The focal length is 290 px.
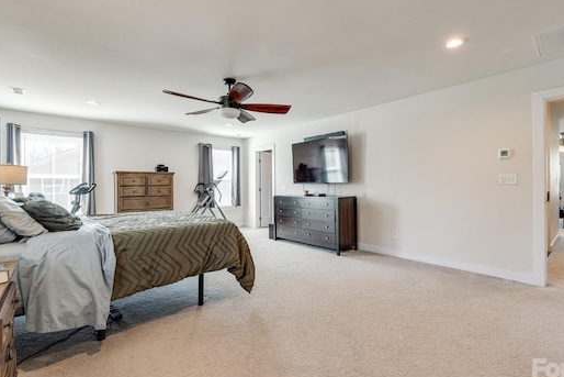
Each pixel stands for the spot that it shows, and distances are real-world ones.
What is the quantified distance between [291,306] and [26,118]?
5.59 meters

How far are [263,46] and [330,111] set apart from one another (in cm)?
256

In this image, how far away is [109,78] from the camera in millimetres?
3521

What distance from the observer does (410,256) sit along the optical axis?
4.24 meters

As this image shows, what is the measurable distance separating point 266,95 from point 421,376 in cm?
355

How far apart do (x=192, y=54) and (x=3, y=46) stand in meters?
1.66

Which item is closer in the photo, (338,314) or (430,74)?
(338,314)

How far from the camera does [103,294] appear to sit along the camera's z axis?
2092mm

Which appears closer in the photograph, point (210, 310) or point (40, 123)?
point (210, 310)

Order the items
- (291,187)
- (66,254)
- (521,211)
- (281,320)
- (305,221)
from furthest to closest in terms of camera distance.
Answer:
(291,187) > (305,221) > (521,211) > (281,320) > (66,254)

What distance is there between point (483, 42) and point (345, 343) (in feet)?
9.24

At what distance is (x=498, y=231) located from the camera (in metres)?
3.35

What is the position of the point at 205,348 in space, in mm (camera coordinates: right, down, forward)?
(-519, 1106, 2043)

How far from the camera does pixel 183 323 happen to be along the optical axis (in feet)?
7.99

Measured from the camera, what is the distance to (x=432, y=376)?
5.46 feet

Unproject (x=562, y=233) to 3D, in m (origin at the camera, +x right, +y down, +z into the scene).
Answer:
(6.08, 0.97, 6.06)

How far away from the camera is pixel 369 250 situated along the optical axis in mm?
4834

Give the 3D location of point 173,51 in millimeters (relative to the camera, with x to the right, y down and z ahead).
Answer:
(-1009, -1293, 2804)

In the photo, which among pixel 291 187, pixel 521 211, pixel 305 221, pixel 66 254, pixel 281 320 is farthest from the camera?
pixel 291 187

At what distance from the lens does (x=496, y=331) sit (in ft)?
6.99

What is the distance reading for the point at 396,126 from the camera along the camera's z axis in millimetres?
4395

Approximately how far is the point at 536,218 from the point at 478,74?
5.68ft
